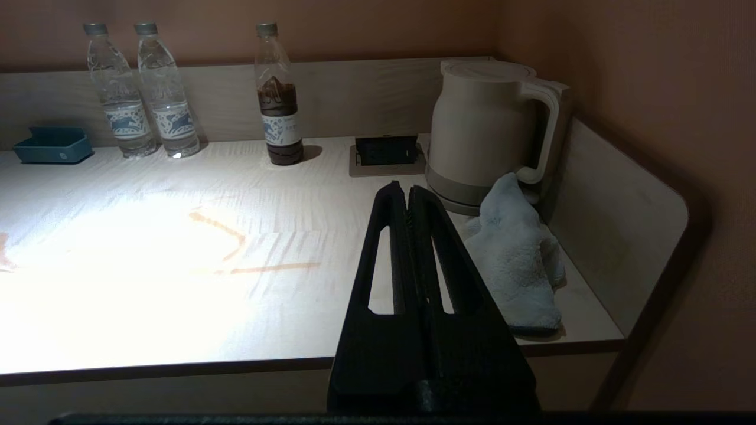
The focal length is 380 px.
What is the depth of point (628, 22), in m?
0.359
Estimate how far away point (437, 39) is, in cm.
68.5
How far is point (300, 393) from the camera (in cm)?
37.6
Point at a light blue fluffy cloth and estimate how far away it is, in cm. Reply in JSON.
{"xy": [512, 247], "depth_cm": 37.2}
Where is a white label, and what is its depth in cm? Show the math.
Position in the image: (282, 133)
Opposite edges: (264, 131), (296, 127)
Span in pixels = √((296 - 264)² + (131 - 127)²) = 32 px
Real span ≈ 5.3 cm
Depth = focal length × real span / span in pixels = 380 × 5.3 / 32 = 62.9 cm
